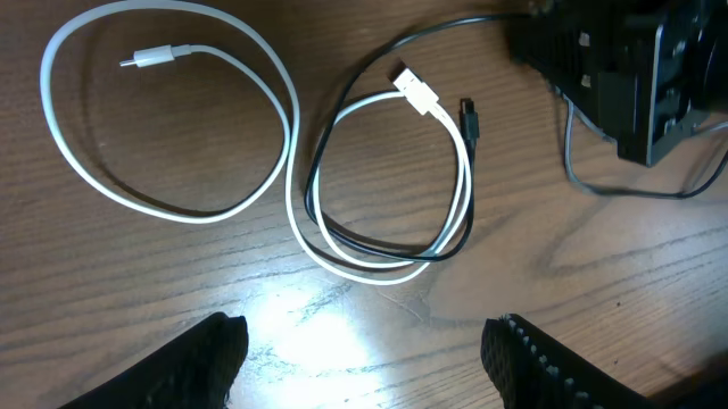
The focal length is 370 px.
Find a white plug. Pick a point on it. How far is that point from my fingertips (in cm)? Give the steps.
Where the fingertips would meet: pixel (363, 335), depth ≈ 9.5 cm
White plug: pixel (160, 55), depth ≈ 17.6 cm
Ahead = object depth − fingertip depth = 17.6 − 9.5 = 8.1 cm
Right of the fingertips ≈ -9.8 cm
Down from the fingertips ≈ -10.6 cm
Distance = √(ahead² + right² + down²) = √(8.1² + (-9.8)² + (-10.6)²) = 16.6 cm
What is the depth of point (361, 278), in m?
0.220
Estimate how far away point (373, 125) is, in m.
0.211
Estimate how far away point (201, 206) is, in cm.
19.2
